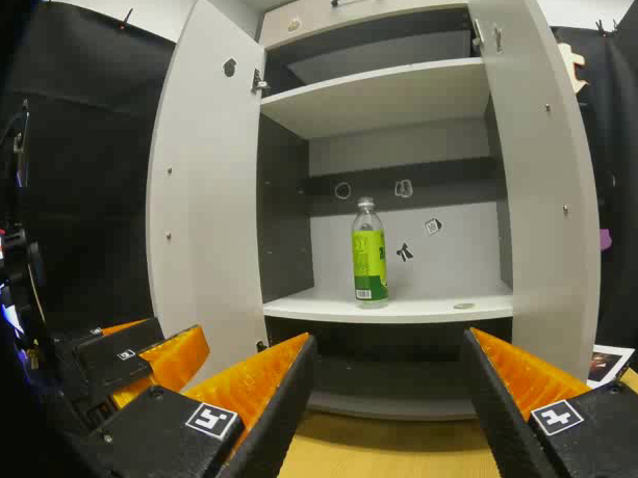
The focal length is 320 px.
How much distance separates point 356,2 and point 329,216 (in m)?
0.651

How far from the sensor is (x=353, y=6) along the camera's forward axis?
514 mm

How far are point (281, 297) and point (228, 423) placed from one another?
0.641 metres

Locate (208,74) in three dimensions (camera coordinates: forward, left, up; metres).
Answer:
(0.468, 0.221, 0.331)

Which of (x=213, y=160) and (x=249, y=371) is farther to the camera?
(x=213, y=160)

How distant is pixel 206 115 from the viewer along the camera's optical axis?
1.590 ft

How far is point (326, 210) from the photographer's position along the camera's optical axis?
86.8 centimetres

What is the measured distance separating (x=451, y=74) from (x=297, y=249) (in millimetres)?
574

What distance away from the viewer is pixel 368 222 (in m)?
0.606

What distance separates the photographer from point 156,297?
1.251ft

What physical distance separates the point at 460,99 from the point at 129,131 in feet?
2.914

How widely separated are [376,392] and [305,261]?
1.369ft

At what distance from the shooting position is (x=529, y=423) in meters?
0.061

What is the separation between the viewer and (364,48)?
621 millimetres

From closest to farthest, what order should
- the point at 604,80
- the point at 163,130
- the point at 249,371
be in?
the point at 249,371 → the point at 163,130 → the point at 604,80

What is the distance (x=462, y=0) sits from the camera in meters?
0.392

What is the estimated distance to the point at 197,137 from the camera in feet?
1.546

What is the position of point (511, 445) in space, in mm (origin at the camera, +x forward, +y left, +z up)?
(59, -53, -74)

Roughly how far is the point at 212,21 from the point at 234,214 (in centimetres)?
45.4

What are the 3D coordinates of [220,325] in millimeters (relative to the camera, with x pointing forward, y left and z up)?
(499, 175, -166)

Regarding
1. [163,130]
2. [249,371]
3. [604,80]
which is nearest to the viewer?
[249,371]

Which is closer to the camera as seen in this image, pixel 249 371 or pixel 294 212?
pixel 249 371
